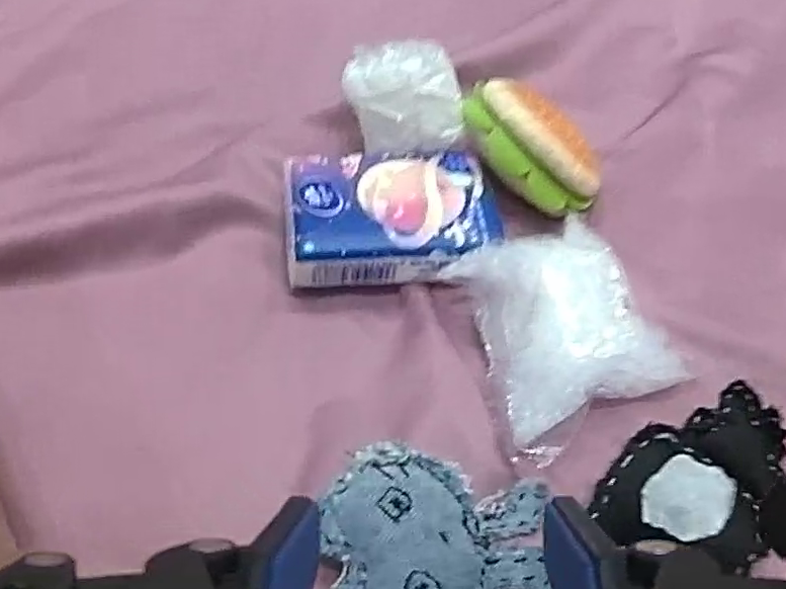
Sanity check: how long is the box located at [367, 219] really? Answer in a sentence.
Answer:
I'd guess 74 millimeters.
From the camera, how far is the denim toy located at [429, 562]? Tell me briefly.
Answer:
Around 197 millimeters.
